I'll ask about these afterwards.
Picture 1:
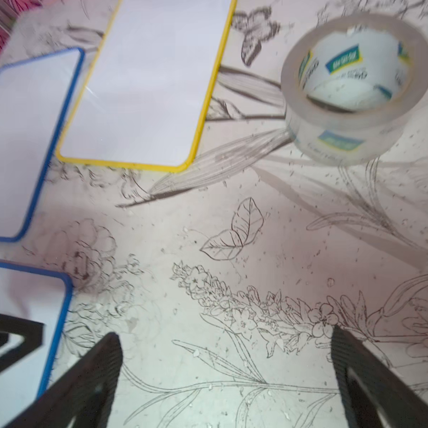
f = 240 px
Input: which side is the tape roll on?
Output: Right
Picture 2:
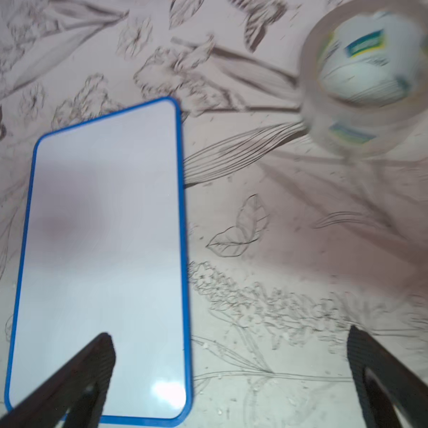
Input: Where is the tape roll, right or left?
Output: Right
